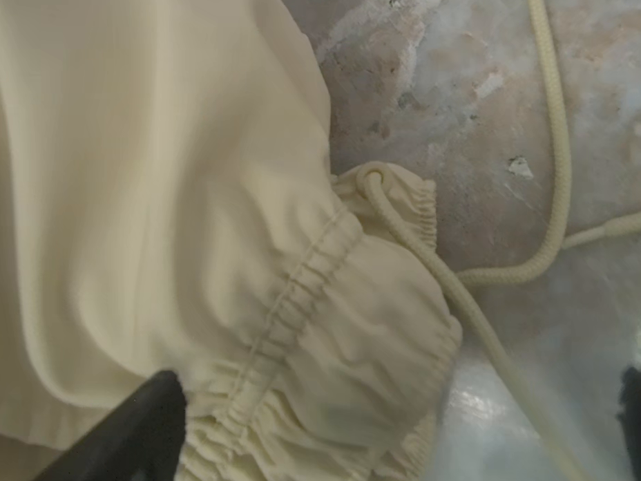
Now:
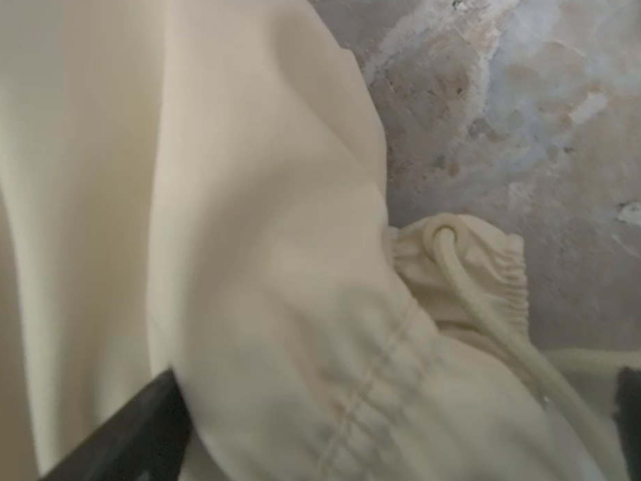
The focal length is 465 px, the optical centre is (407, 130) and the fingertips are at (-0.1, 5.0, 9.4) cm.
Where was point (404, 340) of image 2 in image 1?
[335, 227]
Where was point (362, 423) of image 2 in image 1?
[303, 284]
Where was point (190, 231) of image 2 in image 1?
[182, 140]
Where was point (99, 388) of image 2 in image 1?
[73, 270]
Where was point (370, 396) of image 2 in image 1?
[310, 264]
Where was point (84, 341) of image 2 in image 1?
[65, 227]
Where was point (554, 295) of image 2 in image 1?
[459, 231]
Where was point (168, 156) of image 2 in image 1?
[160, 86]
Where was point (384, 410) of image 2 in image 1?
[320, 273]
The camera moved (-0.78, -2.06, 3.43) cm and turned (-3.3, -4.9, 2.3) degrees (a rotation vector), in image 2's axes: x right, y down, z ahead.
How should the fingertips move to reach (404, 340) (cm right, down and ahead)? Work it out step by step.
In image 1: (335, 227)
Lens distortion: small
With the camera's turn undone = (335, 227) rotated by (3.3, 4.9, -2.3) degrees = (379, 201)
Disparity in y = 201 - 340 = -139 px
Pixels from centre = 201 - 130 = 71 px
Depth = (focal length * move down - pixels from centre * move ahead) / disparity = (465 * (-2.06) - 71 * 3.43) / (-139) = (-957.9 - 243.53) / (-139) = -1201.43 / (-139) = 8.6 cm
Right of the camera ≈ -0.1 cm
Down from the camera ≈ 3.7 cm
From the fingertips = (right, down, depth) - fingertips = (-0.1, 3.7, 8.6) - (-0.1, 5.0, 9.4) = (0.0, -1.3, -0.8) cm
Is that point where the fingertips would close? maybe
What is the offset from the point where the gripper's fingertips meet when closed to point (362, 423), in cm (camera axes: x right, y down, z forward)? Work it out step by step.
In image 1: (303, 284)
Lens distortion: small
With the camera's turn undone = (303, 284) rotated by (3.3, 4.9, -2.3) degrees = (351, 256)
Disparity in y = 256 - 423 = -167 px
Pixels from centre = 256 - 130 = 126 px
Depth = (focal length * move down - pixels from centre * move ahead) / disparity = (465 * (-2.06) - 126 * 3.43) / (-167) = (-957.9 - 432.18) / (-167) = -1390.08 / (-167) = 8.3 cm
Right of the camera ≈ -0.8 cm
Down from the camera ≈ 4.9 cm
From the fingertips = (right, down, depth) - fingertips = (-0.8, 4.9, 8.3) - (-0.1, 5.0, 9.4) = (-0.7, -0.1, -1.1) cm
Is that point where the fingertips would close? yes
